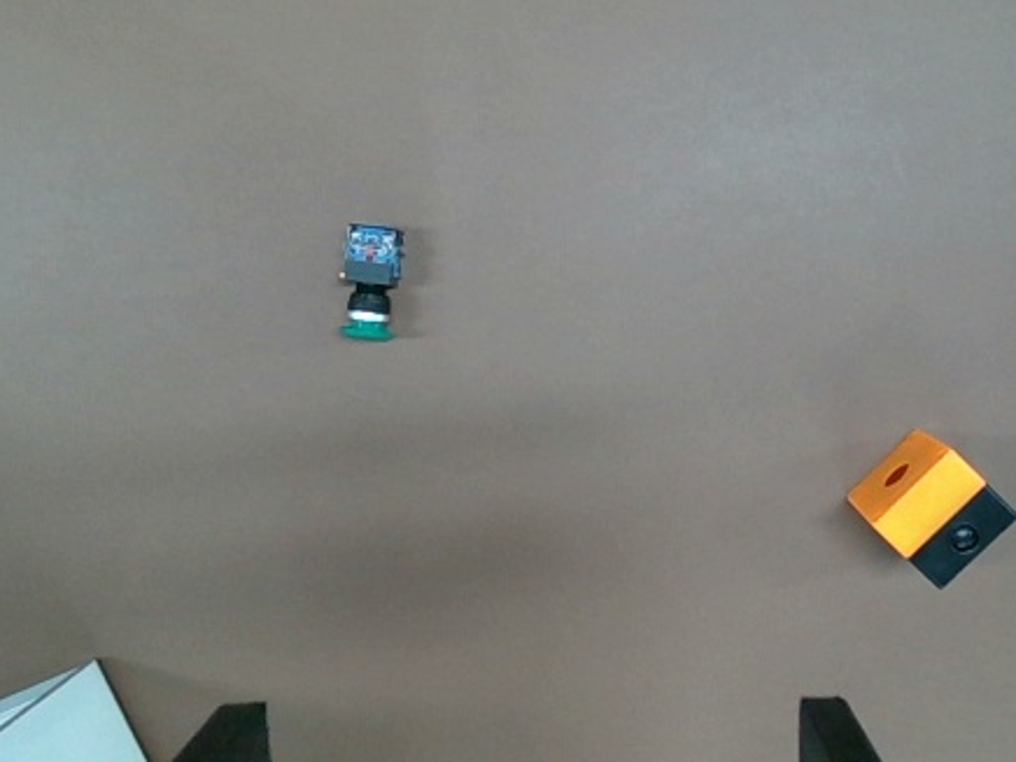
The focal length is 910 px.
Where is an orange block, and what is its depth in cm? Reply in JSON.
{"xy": [923, 483], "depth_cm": 57.9}
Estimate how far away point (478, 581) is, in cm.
67.9
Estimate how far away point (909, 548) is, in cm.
58.3
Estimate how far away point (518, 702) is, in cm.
69.3
